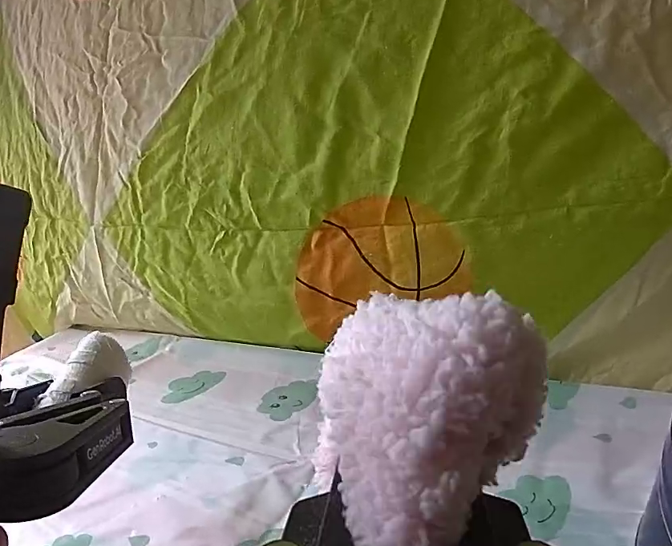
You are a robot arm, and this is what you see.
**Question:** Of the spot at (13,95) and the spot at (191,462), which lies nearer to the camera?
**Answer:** spot at (191,462)

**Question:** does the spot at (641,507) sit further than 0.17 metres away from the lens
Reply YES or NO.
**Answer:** YES

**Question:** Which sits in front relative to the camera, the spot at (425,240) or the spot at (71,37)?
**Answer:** spot at (425,240)

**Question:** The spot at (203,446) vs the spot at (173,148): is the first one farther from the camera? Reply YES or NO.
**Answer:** NO

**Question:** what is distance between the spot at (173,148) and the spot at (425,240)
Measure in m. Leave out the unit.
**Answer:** 0.244

